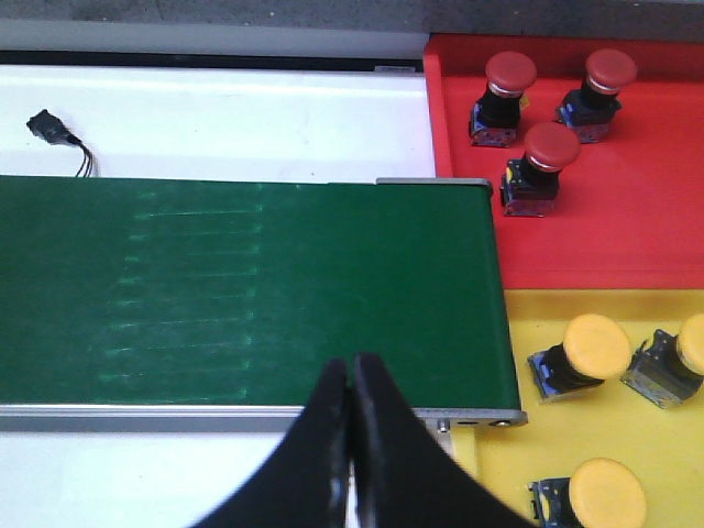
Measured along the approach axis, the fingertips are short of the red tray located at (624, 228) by 31 cm.
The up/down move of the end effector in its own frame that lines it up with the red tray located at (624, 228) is 6 cm down.
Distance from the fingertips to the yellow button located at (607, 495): 22 cm.
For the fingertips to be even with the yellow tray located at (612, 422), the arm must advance 20 cm.
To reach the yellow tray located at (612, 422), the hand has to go right.
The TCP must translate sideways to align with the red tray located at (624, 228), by 21 cm right.
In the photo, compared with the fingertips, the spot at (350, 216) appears higher.
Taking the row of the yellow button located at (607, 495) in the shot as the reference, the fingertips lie above it.
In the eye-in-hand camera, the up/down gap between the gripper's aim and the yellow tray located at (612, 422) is 16 cm down.
